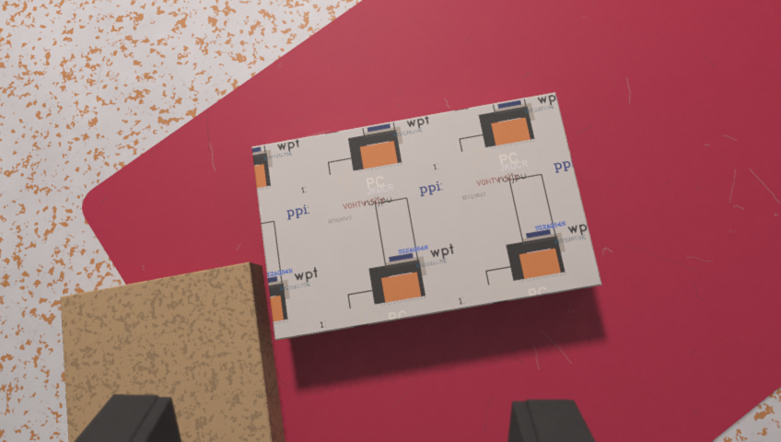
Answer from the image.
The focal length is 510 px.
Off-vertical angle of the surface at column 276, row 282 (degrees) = 90
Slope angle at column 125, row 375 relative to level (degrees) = 0
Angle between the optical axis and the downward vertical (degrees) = 10
